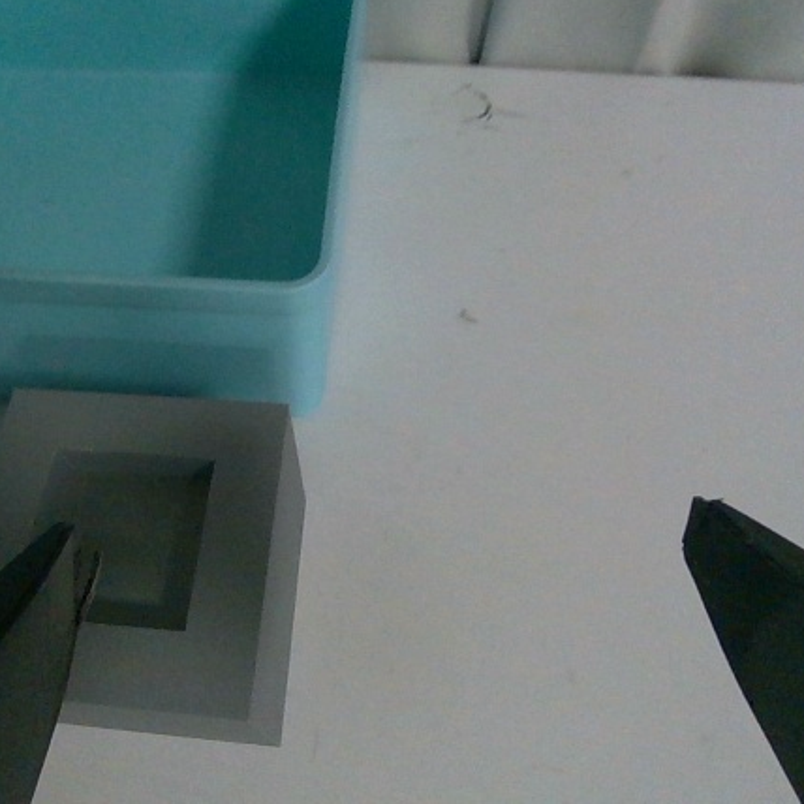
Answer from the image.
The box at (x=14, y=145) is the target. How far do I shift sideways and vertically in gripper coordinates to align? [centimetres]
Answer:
left 16.7 centimetres, then down 3.5 centimetres
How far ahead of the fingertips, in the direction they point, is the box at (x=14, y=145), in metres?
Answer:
0.350 metres
